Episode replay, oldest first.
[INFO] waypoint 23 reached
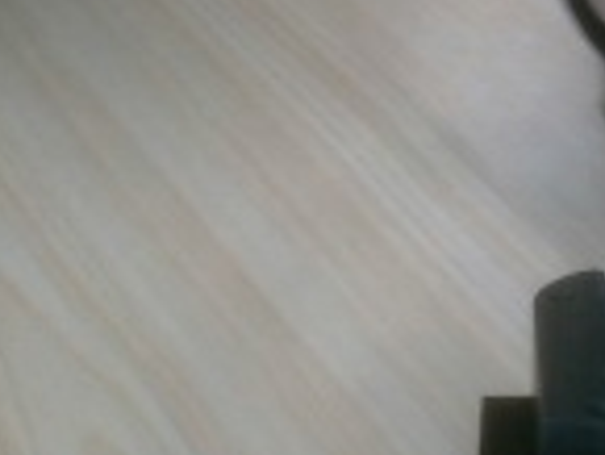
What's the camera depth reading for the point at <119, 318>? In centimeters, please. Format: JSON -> {"estimate_cm": 19.6}
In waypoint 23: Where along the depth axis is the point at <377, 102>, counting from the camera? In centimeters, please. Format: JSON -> {"estimate_cm": 19.2}
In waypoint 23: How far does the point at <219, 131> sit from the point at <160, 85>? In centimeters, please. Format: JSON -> {"estimate_cm": 2.2}
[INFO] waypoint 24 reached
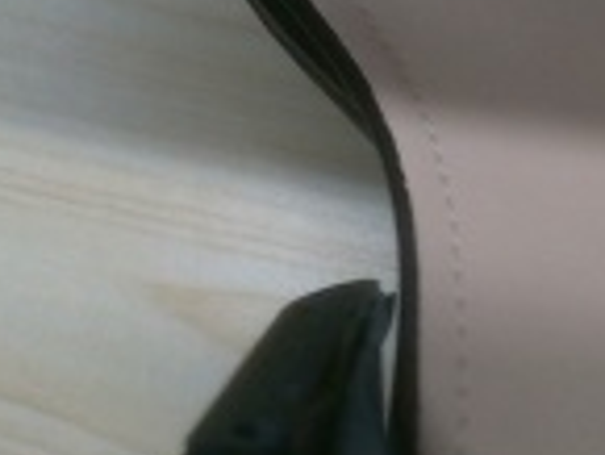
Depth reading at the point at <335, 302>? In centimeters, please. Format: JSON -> {"estimate_cm": 9.5}
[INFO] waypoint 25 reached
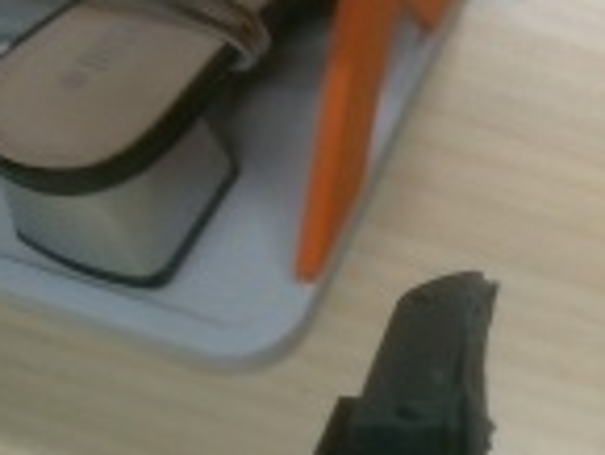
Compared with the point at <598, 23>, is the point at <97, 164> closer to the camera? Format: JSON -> {"estimate": true}
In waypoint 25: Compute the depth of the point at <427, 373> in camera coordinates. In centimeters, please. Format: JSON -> {"estimate_cm": 8.1}
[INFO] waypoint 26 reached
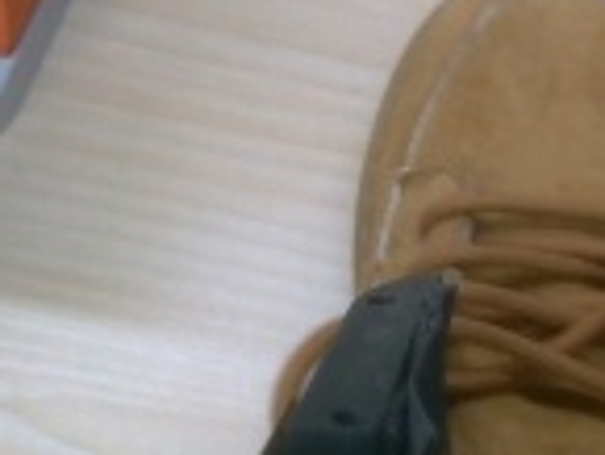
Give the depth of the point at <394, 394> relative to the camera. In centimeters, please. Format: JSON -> {"estimate_cm": 8.0}
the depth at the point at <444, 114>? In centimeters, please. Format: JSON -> {"estimate_cm": 21.1}
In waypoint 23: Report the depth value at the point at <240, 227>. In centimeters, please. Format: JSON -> {"estimate_cm": 19.3}
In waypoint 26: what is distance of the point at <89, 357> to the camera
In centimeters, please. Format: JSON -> {"estimate_cm": 27.4}
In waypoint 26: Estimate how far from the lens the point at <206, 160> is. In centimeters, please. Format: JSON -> {"estimate_cm": 29.5}
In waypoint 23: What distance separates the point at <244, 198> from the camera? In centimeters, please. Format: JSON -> {"estimate_cm": 19.6}
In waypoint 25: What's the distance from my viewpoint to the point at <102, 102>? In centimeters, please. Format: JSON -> {"estimate_cm": 25.7}
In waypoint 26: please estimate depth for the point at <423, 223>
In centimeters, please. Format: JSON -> {"estimate_cm": 18.6}
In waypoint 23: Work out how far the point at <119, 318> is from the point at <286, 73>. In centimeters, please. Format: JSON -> {"estimate_cm": 6.2}
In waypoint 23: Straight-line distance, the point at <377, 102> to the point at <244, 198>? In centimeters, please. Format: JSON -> {"estimate_cm": 3.4}
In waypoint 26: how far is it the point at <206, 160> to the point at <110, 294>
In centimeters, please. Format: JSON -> {"estimate_cm": 4.9}
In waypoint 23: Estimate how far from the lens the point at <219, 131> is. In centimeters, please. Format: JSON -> {"estimate_cm": 20.7}
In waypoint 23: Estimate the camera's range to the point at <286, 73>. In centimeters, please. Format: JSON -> {"estimate_cm": 20.6}
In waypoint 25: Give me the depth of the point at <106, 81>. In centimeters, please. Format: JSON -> {"estimate_cm": 26.2}
